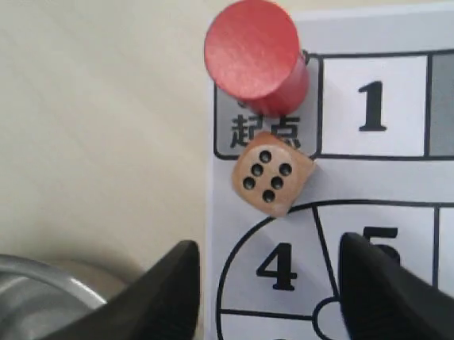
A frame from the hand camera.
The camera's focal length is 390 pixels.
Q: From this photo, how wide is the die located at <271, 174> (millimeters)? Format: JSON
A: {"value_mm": 29}
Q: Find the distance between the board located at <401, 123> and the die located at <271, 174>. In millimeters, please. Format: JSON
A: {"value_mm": 67}
